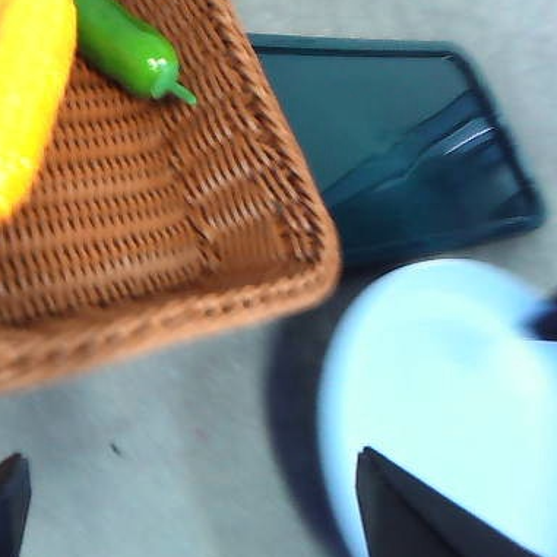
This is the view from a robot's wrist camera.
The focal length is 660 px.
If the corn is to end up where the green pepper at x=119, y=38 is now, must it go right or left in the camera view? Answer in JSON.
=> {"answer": "right"}
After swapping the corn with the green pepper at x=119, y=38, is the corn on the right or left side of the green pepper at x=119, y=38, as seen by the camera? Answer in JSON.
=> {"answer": "right"}
